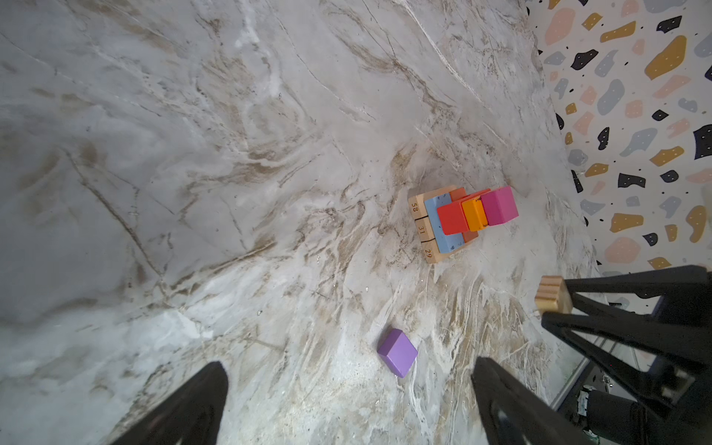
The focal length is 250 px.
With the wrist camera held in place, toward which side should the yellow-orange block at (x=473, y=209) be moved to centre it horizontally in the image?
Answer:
left
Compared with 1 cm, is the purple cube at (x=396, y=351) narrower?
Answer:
no
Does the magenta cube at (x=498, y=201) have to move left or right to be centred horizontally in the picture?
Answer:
left
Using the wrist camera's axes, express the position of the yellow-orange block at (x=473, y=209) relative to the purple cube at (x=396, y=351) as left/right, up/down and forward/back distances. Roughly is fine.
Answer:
right by 7 cm, up by 13 cm and back by 0 cm
